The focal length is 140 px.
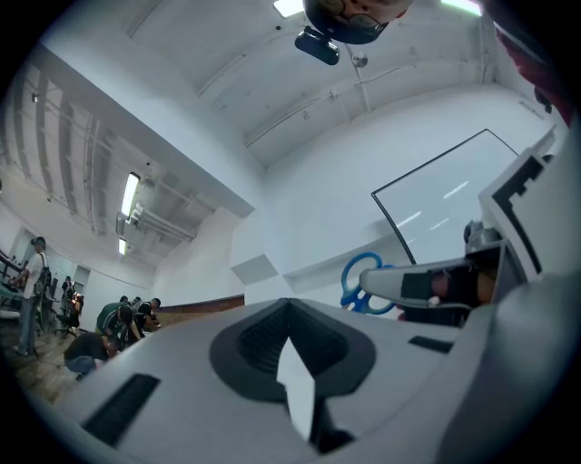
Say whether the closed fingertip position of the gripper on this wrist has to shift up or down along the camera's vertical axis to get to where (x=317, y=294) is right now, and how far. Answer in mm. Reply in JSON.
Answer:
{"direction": "down", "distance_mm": 426}

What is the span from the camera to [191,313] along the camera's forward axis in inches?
68.71

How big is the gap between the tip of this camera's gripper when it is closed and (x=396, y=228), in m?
0.735

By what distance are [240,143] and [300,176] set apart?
926 mm

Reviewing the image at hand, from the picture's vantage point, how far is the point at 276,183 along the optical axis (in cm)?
159.4

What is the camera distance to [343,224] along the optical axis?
3.073 feet

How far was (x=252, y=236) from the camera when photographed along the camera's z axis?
113.1 cm

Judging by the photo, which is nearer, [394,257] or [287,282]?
[394,257]

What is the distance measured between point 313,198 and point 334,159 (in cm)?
51.5

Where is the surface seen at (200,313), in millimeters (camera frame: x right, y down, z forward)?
(-1317, 1197, 1620)

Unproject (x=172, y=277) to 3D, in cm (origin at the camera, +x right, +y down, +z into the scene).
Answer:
(-265.0, 103.5, 242.7)

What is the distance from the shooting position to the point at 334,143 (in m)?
1.385

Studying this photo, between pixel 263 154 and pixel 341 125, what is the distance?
114.0 cm

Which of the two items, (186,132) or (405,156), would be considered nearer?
(186,132)

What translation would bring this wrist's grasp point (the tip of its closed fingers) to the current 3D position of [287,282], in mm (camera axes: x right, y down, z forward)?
(-29, 350, 943)

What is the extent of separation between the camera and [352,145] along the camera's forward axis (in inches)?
48.38

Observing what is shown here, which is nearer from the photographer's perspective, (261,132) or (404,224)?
(404,224)

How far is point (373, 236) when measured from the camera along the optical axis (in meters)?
0.792

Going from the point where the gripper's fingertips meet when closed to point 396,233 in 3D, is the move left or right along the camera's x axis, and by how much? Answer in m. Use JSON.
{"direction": "right", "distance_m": 0.538}

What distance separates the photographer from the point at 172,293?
2.156 m

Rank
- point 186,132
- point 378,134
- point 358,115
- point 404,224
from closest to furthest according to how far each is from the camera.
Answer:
point 404,224
point 186,132
point 378,134
point 358,115

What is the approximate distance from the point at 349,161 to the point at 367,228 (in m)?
0.726

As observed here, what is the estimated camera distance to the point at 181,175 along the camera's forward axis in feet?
2.745

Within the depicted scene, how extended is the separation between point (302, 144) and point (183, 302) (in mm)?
3048

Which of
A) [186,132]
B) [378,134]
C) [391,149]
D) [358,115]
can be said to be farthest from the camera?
[358,115]

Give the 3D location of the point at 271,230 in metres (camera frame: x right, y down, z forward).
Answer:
(-0.161, -0.012, 1.210)

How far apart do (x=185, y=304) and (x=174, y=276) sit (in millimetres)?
1033
